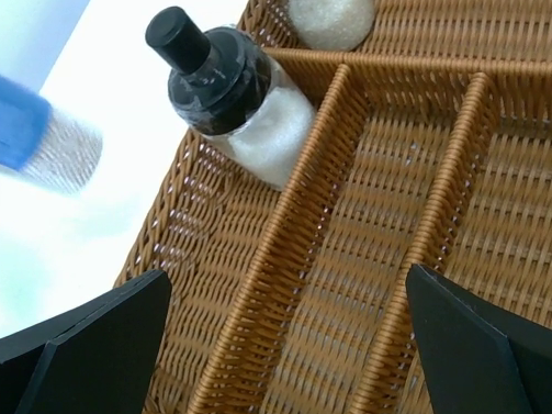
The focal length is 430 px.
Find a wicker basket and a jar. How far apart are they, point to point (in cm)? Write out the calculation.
Wicker basket: at (479, 159), depth ≈ 24.7 cm
Jar: at (229, 90), depth ≈ 22.5 cm
Gap in the image plane ≈ 14.3 cm
Depth gap = 24.7 − 22.5 = 2.2 cm
Total distance = √(gap in the image plane² + depth gap²) = √(14.3² + 2.2²) = 14.5 cm
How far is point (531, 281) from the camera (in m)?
0.23
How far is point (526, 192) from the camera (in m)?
0.24
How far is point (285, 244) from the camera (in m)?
0.26
